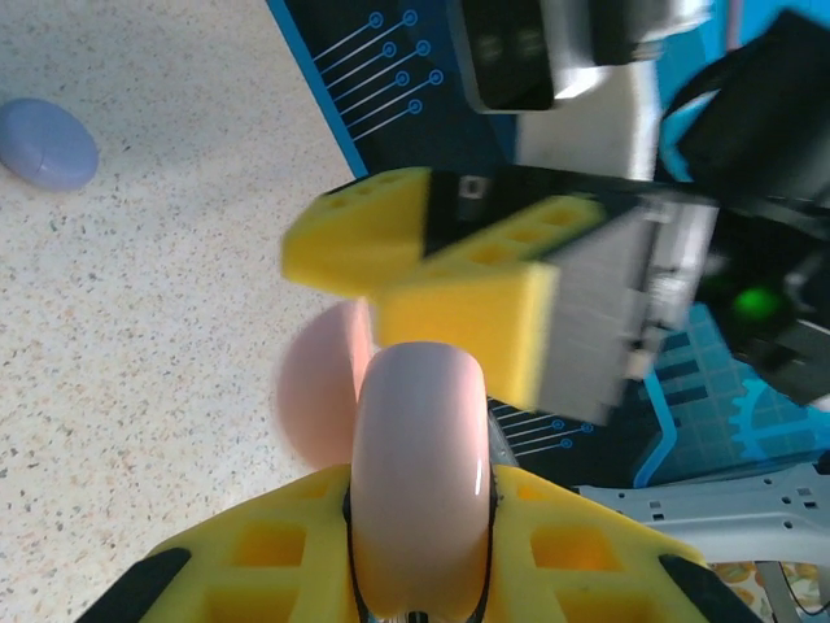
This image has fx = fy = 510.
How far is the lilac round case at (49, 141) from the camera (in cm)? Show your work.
True span ≈ 4.8 cm
Edge pixels: (49, 103), (49, 190)
Span in the image = 190 − 103 = 87 px
Depth = focal length × true span ÷ span in the image = 510 × 4.8 ÷ 87 = 28.1 cm
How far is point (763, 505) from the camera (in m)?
0.39
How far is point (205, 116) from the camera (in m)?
0.41
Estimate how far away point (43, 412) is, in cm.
23.7
